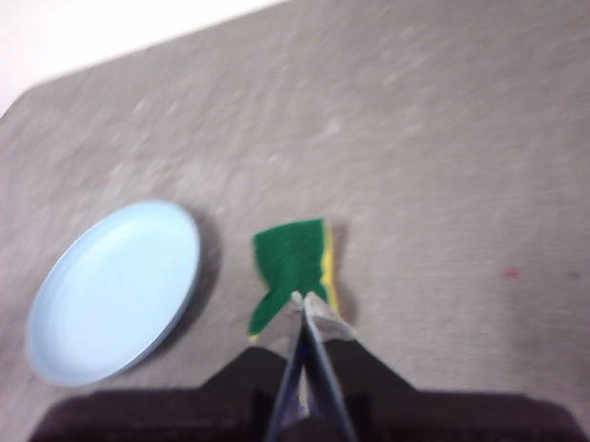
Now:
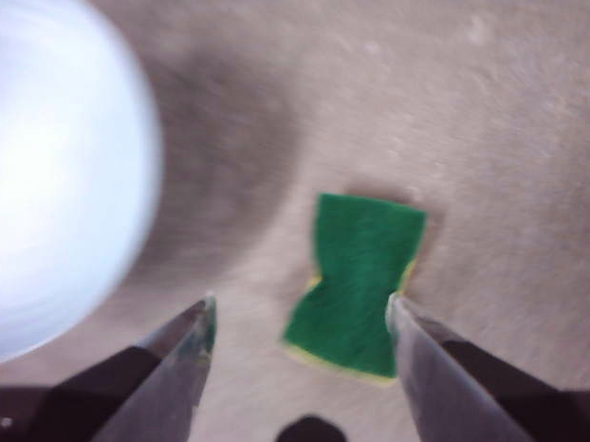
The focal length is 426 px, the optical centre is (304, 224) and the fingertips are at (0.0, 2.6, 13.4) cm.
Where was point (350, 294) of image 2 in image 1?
[288, 283]
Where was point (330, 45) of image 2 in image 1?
[247, 166]
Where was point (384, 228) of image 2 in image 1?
[299, 235]
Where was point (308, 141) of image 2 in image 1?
[246, 221]
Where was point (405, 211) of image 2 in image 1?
[310, 222]
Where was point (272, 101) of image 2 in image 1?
[219, 207]
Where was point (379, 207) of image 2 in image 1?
[292, 225]
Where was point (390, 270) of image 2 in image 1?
[311, 260]
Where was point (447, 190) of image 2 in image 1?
[342, 213]
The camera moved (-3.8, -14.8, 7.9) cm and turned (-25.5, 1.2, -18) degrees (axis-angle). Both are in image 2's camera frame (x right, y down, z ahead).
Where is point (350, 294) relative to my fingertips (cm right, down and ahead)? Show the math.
Same point in image 1: (288, 283)
Lens distortion: small
With the camera's turn undone = (288, 283) rotated by (25.5, -1.2, 18) degrees = (291, 82)
Shift in y = 82 - 294 = -212 px
Pixels from centre = 82 - 224 = -142 px
Depth = (focal length · move down - pixels from centre · move ahead) / shift = (426 · (-14.8) - (-142) · 7.9) / (-212) = (-6304.8 - (-1121.8)) / (-212) = -5183 / (-212) = 24.4 cm
Right of the camera = (x - centre x) · depth / focal length = (350 - 304) · 24.4 / 426 = 2.6 cm
Down from the camera = (y - centre y) · depth / focal length = (294 - 224) · 24.4 / 426 = 4.0 cm
Offset = (right, down, depth) - fingertips = (2.6, 4.0, 24.4) - (0.0, 2.6, 13.4) = (2.6, 1.4, 11.0) cm
Between the fingers? no
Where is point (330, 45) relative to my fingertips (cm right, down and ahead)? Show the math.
Same point in image 1: (247, 166)
Lens distortion: small
With the camera's turn undone = (247, 166) rotated by (25.5, -1.2, 18) degrees = (285, -73)
Shift in y = -73 - 45 = -118 px
Pixels from centre = -73 - 224 = -297 px
Depth = (focal length · move down - pixels from centre · move ahead) / shift = (426 · (-14.8) - (-297) · 7.9) / (-118) = (-6304.8 - (-2346.3)) / (-118) = -3958.5 / (-118) = 33.5 cm
Right of the camera = (x - centre x) · depth / focal length = (330 - 304) · 33.5 / 426 = 2.0 cm
Down from the camera = (y - centre y) · depth / focal length = (45 - 224) · 33.5 / 426 = -14.1 cm
Offset = (right, down, depth) - fingertips = (2.0, -14.1, 33.5) - (0.0, 2.6, 13.4) = (2.0, -16.7, 20.1) cm
Between the fingers? no
